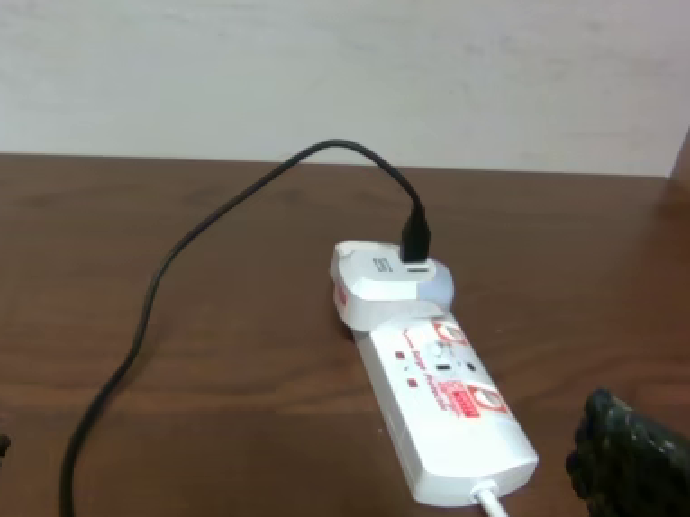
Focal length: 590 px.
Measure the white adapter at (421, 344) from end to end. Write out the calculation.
Physical size ≈ 15.8 cm
Edge pixels: (381, 244), (486, 505)
Size in pixels = √((486 − 381)² + (505 − 244)²) = 281 px
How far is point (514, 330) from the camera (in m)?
0.41
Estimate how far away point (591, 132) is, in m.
0.66
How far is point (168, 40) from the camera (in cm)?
56.2
